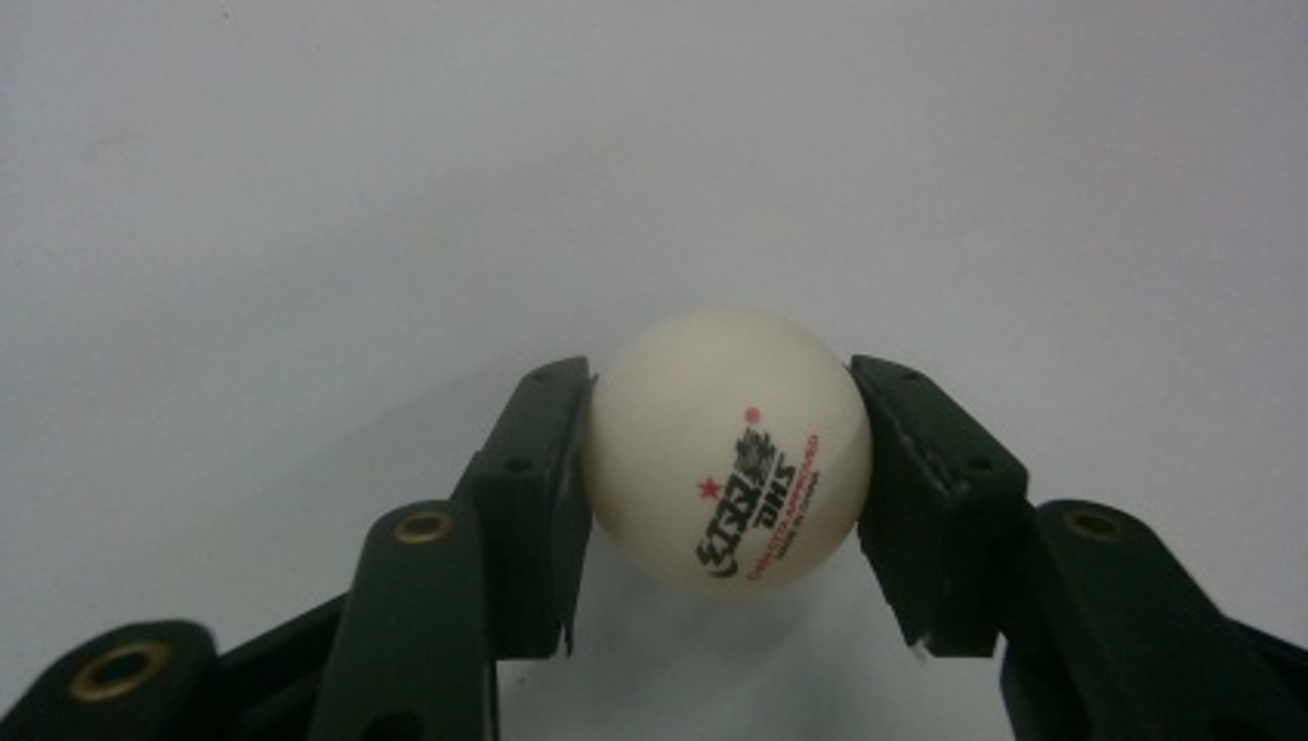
The breadth of the white ball is about 3.4cm.
Relative to the camera, the white ball sits at a depth of 6.9cm.
